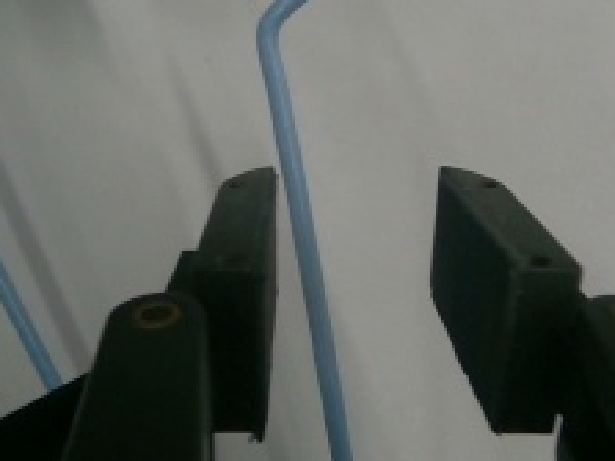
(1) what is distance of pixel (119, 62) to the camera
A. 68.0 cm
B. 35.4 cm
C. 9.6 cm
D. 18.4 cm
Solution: D
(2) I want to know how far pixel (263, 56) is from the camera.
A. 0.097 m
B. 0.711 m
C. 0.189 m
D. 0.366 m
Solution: C
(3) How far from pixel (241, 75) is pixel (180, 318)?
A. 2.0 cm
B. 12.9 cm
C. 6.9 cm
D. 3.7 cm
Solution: B
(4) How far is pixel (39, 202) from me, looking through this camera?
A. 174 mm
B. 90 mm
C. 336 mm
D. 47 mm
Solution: A
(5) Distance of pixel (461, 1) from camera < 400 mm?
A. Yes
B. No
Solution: A
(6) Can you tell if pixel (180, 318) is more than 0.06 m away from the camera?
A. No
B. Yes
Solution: B
